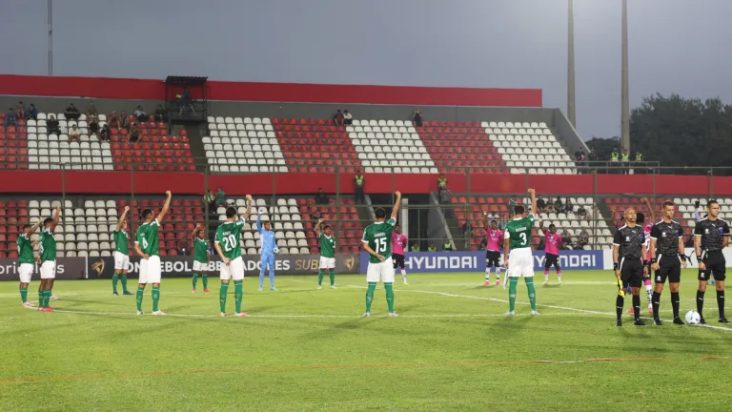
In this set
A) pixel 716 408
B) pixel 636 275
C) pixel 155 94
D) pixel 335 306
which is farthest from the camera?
pixel 155 94

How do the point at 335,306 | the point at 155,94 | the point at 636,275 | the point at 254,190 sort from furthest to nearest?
the point at 155,94, the point at 254,190, the point at 335,306, the point at 636,275

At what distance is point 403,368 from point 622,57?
50.1m

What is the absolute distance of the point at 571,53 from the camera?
59.5 metres

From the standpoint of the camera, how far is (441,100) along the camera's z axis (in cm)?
5978

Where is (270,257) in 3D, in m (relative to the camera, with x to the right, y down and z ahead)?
(-3.24, 1.76, 29.14)

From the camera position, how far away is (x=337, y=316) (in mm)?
18859

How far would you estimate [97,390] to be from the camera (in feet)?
33.3

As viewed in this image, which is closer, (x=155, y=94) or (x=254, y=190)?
(x=254, y=190)

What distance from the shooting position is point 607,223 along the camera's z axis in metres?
47.9

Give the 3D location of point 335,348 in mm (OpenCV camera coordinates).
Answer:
(-473, 2247, 13586)

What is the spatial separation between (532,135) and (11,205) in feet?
109

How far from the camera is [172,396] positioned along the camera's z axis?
9.78 meters

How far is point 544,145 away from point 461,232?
14.9 metres

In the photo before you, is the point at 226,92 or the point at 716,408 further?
the point at 226,92

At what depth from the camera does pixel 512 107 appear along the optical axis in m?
60.9

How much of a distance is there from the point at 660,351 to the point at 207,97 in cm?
4559

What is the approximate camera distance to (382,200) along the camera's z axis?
50.5 m

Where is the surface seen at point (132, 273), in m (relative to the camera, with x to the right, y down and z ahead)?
(-10.62, 3.06, 39.25)

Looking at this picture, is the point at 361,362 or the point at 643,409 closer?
the point at 643,409

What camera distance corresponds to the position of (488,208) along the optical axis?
1864 inches

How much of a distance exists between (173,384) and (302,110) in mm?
47372

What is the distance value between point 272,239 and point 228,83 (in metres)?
29.0
